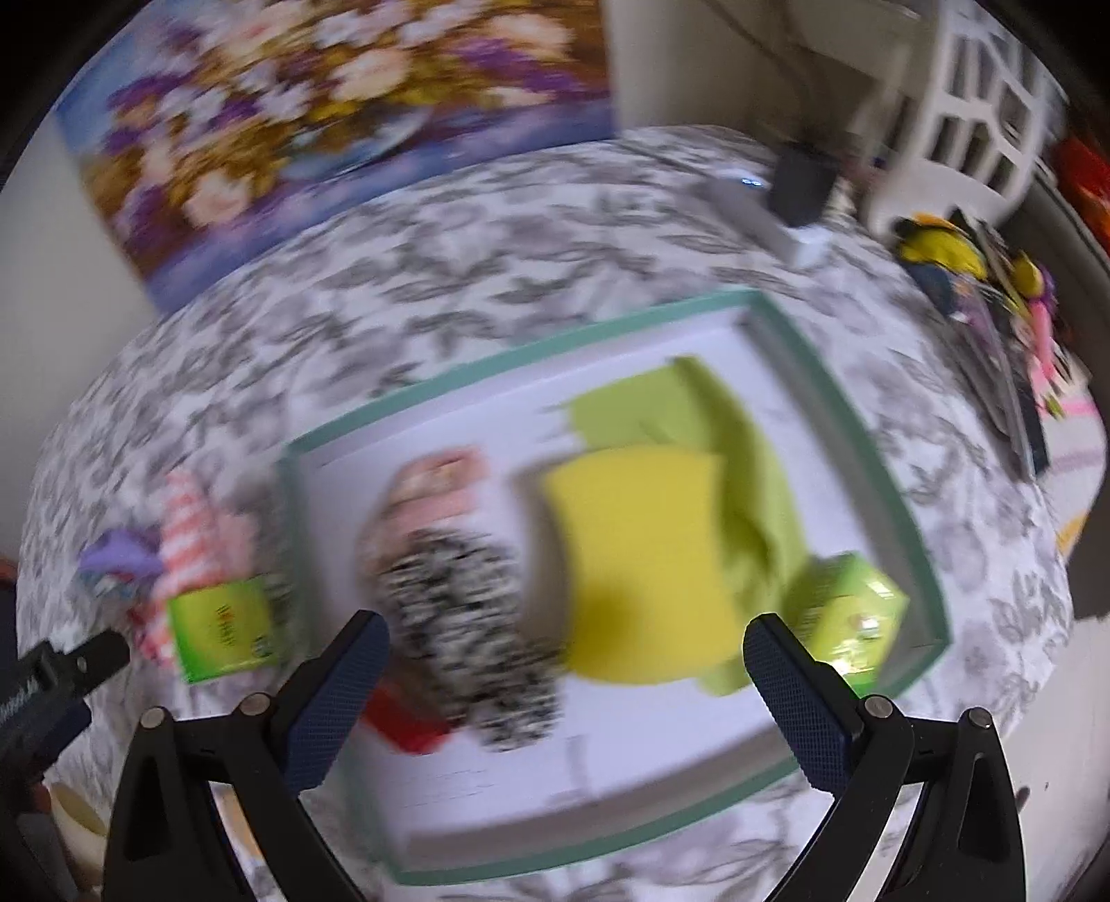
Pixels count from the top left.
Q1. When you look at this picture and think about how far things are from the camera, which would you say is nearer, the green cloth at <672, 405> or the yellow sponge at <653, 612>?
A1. the yellow sponge

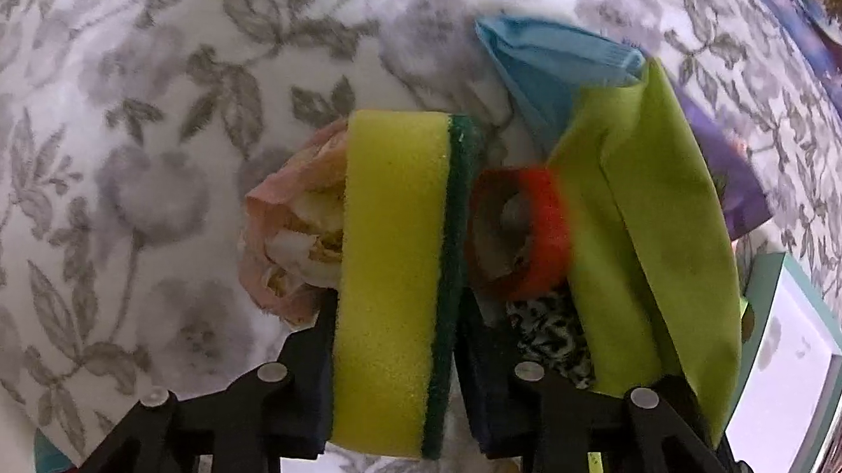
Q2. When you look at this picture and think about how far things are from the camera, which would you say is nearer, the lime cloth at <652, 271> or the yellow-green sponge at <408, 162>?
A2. the yellow-green sponge

